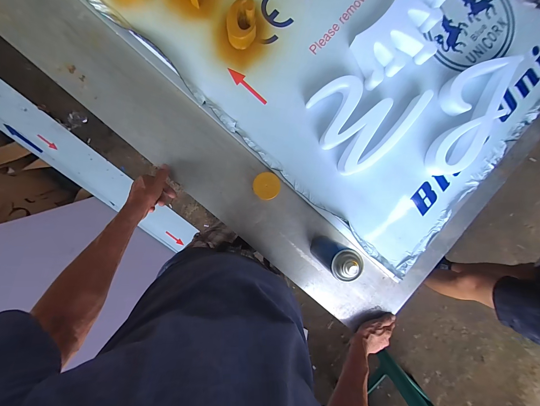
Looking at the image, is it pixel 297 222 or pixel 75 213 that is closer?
pixel 297 222

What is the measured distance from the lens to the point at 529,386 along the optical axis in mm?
1662

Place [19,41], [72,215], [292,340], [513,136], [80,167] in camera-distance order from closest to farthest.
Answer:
[292,340] < [19,41] < [513,136] < [72,215] < [80,167]

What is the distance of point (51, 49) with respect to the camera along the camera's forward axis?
1.806 ft

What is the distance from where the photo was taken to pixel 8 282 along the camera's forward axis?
0.724 m

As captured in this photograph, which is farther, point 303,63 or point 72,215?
point 72,215

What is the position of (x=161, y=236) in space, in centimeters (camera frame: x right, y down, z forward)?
(-57.1, 17.7, 126.0)

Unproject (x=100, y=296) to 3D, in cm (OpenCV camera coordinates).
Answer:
(-26.7, 14.8, 37.9)

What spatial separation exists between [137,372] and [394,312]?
0.648 metres

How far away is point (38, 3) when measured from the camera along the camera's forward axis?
0.545 m

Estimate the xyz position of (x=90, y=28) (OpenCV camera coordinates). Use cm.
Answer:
(-41.2, -40.0, 55.0)

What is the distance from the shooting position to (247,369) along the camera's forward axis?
0.723 feet

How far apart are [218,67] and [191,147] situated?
0.196m

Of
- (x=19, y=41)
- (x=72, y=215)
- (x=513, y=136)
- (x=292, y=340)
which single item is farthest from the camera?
(x=72, y=215)

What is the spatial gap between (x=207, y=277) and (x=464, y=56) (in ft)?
2.607

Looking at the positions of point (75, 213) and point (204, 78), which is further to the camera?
point (75, 213)

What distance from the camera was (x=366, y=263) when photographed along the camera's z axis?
2.023ft

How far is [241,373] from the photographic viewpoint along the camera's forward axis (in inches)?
8.42

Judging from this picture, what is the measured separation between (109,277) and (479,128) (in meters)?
0.833

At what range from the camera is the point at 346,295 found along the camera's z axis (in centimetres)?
62.8

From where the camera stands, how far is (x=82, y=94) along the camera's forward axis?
56.8 centimetres

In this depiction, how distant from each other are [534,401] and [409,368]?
1.127 metres

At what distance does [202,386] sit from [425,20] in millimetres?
818
